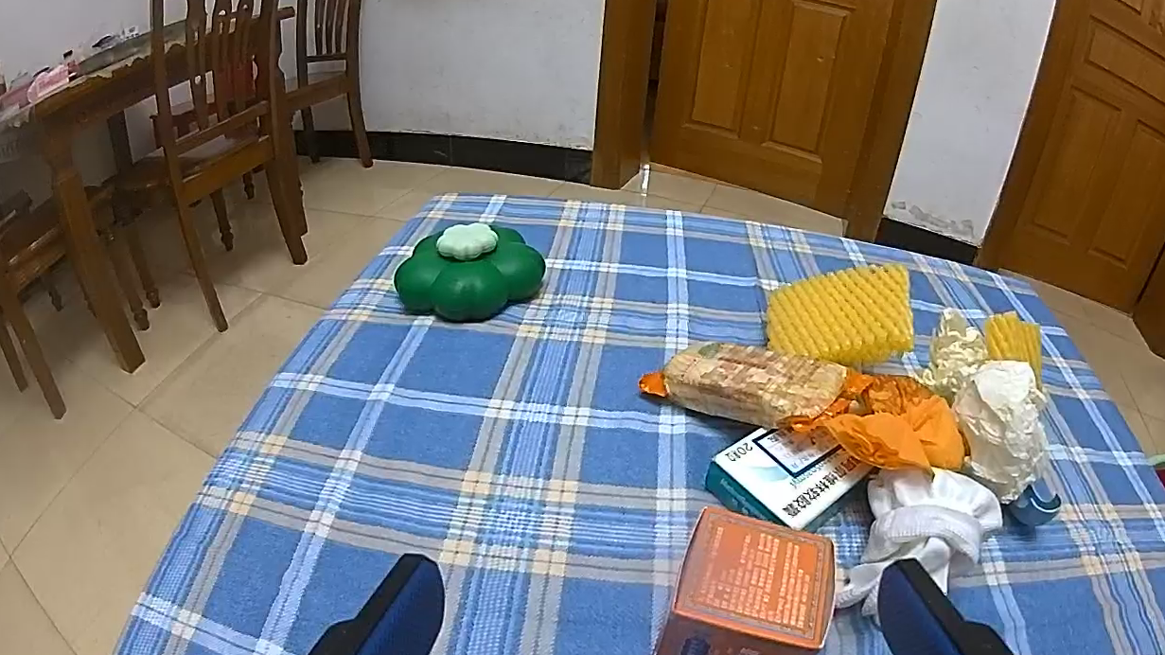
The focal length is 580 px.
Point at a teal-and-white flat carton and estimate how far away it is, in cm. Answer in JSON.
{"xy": [785, 476], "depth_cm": 24.2}
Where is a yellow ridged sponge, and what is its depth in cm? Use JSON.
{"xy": [841, 315], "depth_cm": 29.1}
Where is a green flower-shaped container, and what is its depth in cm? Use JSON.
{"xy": [467, 273], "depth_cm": 32.7}
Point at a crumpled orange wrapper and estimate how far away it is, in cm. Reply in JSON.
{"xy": [898, 429], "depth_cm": 23.5}
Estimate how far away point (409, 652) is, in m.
0.089
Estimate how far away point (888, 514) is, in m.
0.220
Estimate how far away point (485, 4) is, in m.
1.583
